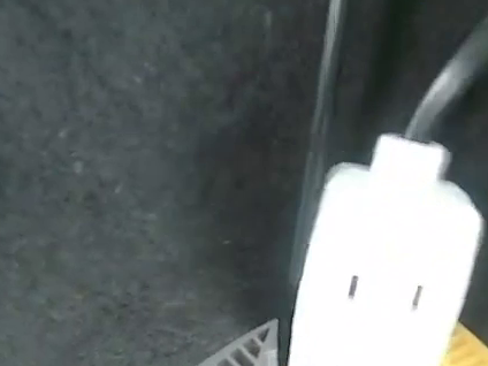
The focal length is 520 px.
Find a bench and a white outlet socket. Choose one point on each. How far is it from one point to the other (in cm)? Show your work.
Bench: pixel (94, 160), depth ≈ 10.6 cm
White outlet socket: pixel (383, 297), depth ≈ 9.3 cm
Offset in the image plane ≈ 6.3 cm
Depth offset = 10.6 − 9.3 = 1.3 cm
Distance = √(offset in the image plane² + depth offset²) = √(6.3² + 1.3²) = 6.4 cm
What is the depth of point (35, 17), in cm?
9.6
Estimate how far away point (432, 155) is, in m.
0.092
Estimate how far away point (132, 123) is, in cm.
10.3
